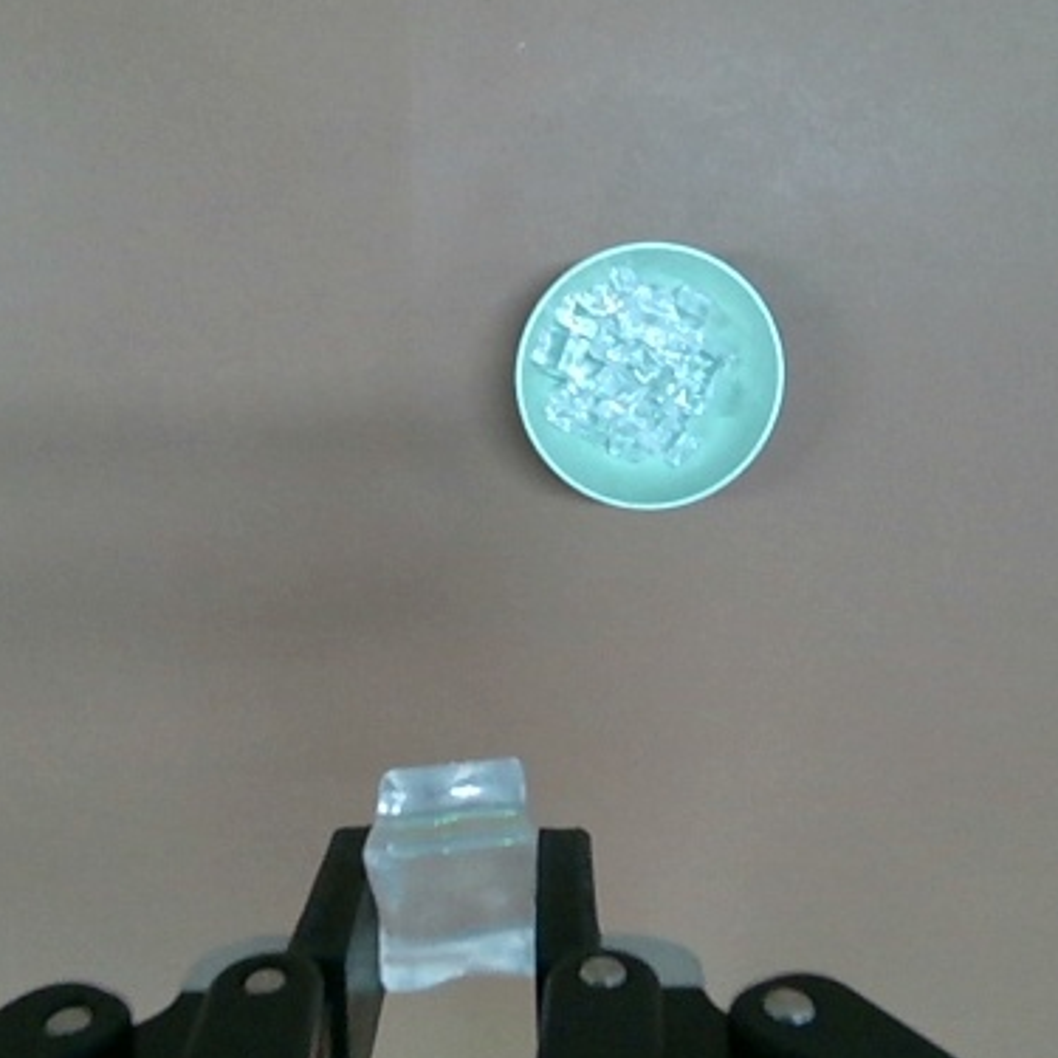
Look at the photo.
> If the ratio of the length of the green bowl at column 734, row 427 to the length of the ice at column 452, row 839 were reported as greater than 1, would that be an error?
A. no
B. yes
A
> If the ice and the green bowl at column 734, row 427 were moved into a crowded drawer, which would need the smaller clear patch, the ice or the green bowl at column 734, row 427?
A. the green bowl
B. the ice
B
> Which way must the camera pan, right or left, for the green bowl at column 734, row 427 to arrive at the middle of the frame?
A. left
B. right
B
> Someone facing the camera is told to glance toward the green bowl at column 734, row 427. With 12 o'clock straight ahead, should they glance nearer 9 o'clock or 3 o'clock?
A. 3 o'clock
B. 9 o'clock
B
